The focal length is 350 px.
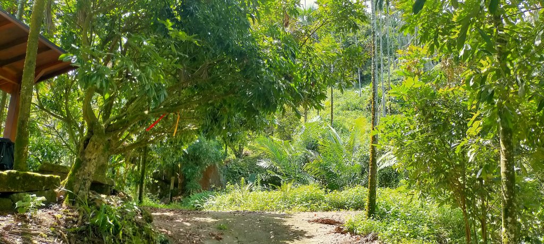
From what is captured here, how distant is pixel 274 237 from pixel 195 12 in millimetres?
5203

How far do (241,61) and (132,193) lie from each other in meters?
11.3

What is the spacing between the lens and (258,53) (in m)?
5.01

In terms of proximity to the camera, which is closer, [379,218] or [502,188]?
[502,188]

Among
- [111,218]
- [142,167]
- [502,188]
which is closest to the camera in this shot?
[502,188]

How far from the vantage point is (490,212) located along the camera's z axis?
5.01 meters

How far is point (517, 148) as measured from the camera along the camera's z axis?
12.9 feet

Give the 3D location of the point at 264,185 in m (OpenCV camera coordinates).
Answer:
(-0.35, 2.92, 16.30)

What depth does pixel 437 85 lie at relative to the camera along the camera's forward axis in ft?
17.8

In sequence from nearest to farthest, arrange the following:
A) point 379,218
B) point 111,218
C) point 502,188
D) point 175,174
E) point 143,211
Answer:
point 502,188, point 111,218, point 143,211, point 379,218, point 175,174

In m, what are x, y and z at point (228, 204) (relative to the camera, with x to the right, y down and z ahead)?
(-1.67, 3.15, 13.51)

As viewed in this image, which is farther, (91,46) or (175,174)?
(175,174)

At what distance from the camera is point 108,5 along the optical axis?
19.0 ft

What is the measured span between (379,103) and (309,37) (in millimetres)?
15298

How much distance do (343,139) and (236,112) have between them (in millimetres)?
11015

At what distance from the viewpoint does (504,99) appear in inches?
110

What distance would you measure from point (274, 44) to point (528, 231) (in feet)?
14.5

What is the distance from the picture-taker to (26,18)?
26.6ft

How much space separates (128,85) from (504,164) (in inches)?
144

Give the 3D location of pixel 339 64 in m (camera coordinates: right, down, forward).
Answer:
(1.36, -1.15, 7.12)

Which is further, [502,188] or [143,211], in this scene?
[143,211]

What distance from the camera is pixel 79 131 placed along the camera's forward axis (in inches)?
268

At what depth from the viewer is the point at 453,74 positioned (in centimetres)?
840
